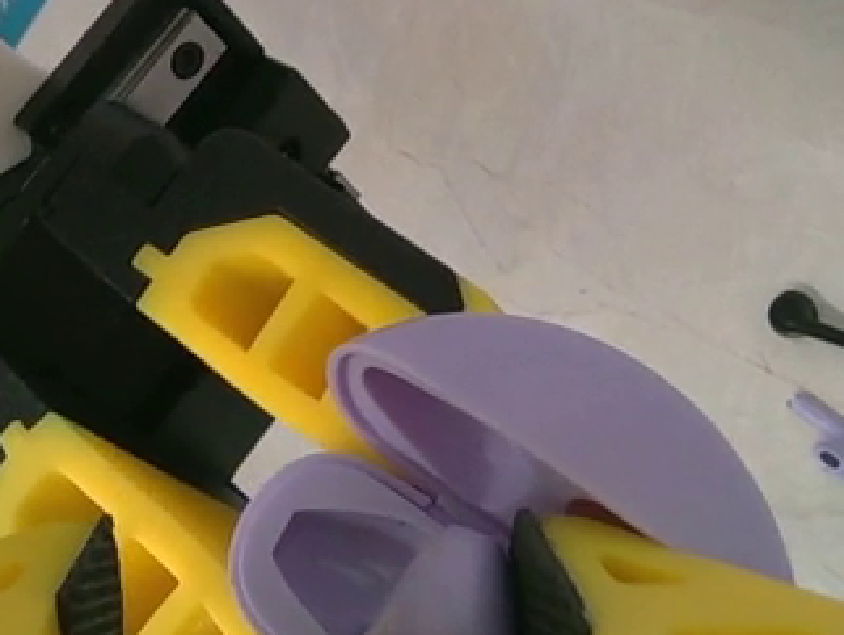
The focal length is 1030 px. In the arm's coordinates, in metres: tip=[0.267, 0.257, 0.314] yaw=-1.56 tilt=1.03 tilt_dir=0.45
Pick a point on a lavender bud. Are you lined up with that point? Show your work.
Lavender bud: pixel (829, 436)
Going straight down, the gripper lands at: (353, 577)
Gap right in the picture ≈ 0.000 m
Gap up in the picture ≈ 0.057 m
Picture right, in the arm's axes = (cos(yaw), sin(yaw)) = (cos(-1.56), sin(-1.56)) = (0.011, -1.000)
Picture up, in the arm's axes = (-sin(yaw), cos(yaw)) = (1.000, 0.011)
Move = gap right × picture right + gap up × picture up = 0.000 × (0.011, -1.000) + 0.057 × (1.000, 0.011) = (0.057, 0.001) m
Goal = tip + move = (0.267, 0.257) + (0.057, 0.001) = (0.324, 0.258) m
Length of the move = √(0.057² + 0.001²) = 0.057 m
Lined up (within 0.02 m)? 0.057 ≥ 0.02, so no
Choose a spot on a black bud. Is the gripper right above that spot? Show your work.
Black bud: pixel (816, 318)
Going straight down, the gripper lands at: (353, 577)
Gap right in the picture ≈ 0.004 m
Gap up in the picture ≈ 0.097 m
Picture right, in the arm's axes = (cos(yaw), sin(yaw)) = (cos(-1.56), sin(-1.56)) = (0.011, -1.000)
Picture up, in the arm's axes = (-sin(yaw), cos(yaw)) = (1.000, 0.011)
Move = gap right × picture right + gap up × picture up = 0.004 × (0.011, -1.000) + 0.097 × (1.000, 0.011) = (0.097, -0.003) m
Goal = tip + move = (0.267, 0.257) + (0.097, -0.003) = (0.364, 0.254) m
Length of the move = √(0.097² + (-0.003)²) = 0.097 m
Lined up (within 0.02 m)? 0.097 ≥ 0.02, so no
